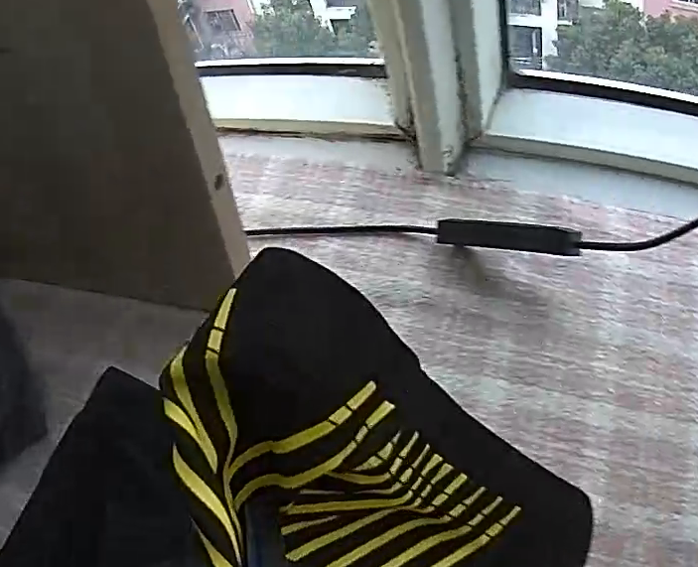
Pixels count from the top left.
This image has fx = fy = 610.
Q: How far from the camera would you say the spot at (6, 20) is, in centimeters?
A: 20 cm from the camera.
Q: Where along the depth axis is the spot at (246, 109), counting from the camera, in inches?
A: It's roughly 14 in from the lens.
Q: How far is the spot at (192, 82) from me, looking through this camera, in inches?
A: Depth: 9 in.
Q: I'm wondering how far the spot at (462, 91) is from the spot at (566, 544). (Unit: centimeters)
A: Best guess: 22 cm.
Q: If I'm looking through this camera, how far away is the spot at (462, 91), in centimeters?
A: It's roughly 30 cm from the lens.
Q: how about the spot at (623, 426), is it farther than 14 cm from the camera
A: Yes
